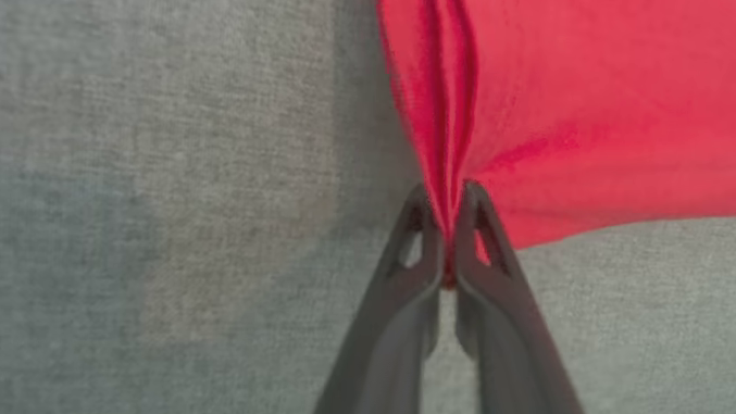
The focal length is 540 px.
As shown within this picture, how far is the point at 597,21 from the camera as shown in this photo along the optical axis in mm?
132

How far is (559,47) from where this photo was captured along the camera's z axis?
0.412 feet

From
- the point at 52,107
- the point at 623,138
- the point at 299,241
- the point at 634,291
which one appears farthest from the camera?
the point at 634,291

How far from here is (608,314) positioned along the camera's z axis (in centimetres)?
16.3

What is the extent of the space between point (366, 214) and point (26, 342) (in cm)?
7.2

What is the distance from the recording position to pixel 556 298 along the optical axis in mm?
154

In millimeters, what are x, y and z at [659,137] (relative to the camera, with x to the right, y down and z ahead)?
(88, -21, 149)

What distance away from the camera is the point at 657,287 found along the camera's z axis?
169 mm

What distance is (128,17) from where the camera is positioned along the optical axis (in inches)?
4.04

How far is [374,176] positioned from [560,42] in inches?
2.29

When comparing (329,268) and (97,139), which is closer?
(97,139)

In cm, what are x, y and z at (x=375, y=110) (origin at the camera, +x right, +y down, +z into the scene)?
(0.2, -2.3, 12.3)

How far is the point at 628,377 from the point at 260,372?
123 millimetres

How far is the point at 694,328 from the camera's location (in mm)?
181

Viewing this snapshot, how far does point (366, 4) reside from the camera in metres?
0.118

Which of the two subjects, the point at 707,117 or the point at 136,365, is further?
the point at 707,117

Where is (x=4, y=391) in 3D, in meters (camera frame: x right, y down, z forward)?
(-0.068, 0.035, 0.108)

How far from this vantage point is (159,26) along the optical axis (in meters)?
0.105

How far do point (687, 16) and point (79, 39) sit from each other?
0.515 ft

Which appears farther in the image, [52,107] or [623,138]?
[623,138]

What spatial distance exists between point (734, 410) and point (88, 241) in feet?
0.763

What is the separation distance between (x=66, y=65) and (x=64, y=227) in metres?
0.031

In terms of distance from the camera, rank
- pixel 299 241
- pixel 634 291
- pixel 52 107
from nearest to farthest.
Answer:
pixel 52 107 → pixel 299 241 → pixel 634 291
